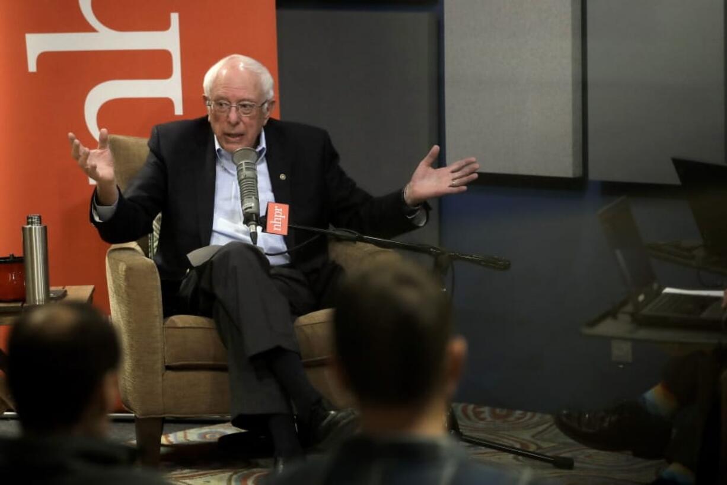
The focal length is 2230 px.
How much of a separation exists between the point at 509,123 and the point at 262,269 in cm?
151

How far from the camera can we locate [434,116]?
805 cm

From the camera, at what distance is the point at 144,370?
6432 millimetres

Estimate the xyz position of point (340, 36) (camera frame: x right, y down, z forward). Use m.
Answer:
(-0.08, -0.75, 8.11)

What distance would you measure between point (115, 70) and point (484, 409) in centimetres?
180

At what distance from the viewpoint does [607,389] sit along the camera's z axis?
7.08m

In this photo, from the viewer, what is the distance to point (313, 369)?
257 inches

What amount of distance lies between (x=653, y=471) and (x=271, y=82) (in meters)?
1.81

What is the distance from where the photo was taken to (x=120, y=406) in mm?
8077

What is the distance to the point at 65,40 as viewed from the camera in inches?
309

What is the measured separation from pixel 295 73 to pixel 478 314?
1.12 metres

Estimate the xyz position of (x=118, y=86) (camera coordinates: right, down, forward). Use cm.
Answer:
(-87, -55, 791)

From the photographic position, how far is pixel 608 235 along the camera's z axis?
703 cm

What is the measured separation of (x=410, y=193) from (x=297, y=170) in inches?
22.2

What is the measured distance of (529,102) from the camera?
291 inches

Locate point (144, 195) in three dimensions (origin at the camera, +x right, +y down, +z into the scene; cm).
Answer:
(-69, -15, 701)

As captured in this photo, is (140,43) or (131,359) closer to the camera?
(131,359)

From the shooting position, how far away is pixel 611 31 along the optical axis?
6863 mm

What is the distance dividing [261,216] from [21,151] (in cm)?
135

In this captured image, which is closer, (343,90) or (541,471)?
(541,471)
